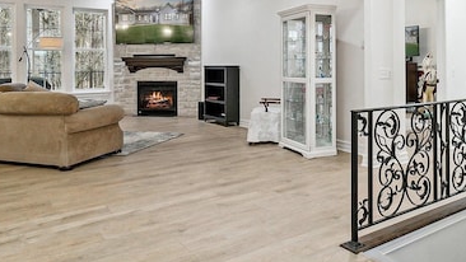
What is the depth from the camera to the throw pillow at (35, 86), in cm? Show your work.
Edges: (24, 88), (49, 89)
Real size parallel to the image plane ~ 35.5 cm
Apparent size = sqrt((49 - 24)**2 + (89 - 88)**2) = 25 px
Focal length ~ 390 px
Distance from the camera = focal length * real size / apparent size = 390 * 35.5 / 25 = 553.8 cm
